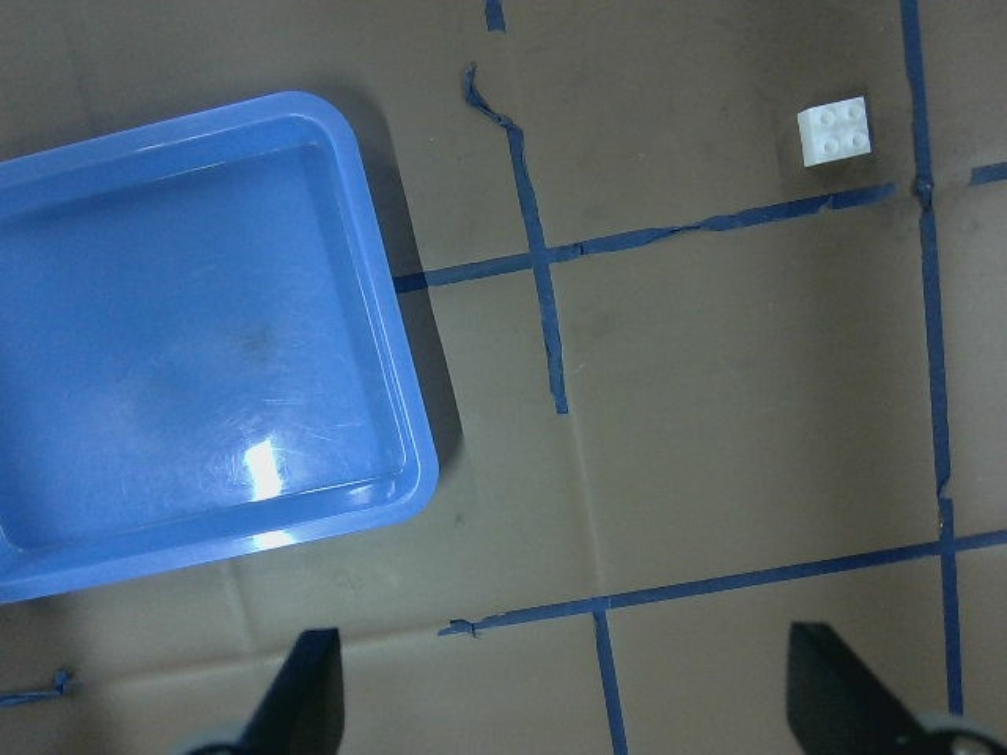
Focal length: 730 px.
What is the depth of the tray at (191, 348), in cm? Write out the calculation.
Physical size: about 26.6 cm
Edges: (134, 130), (224, 558)
Apparent size = sqrt((224 - 134)^2 + (558 - 130)^2) = 437 px
Distance = focal length * physical size / apparent size = 730 * 26.6 / 437 = 44.4 cm
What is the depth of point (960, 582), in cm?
49.3
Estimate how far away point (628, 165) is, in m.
0.441
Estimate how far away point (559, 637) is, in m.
0.506
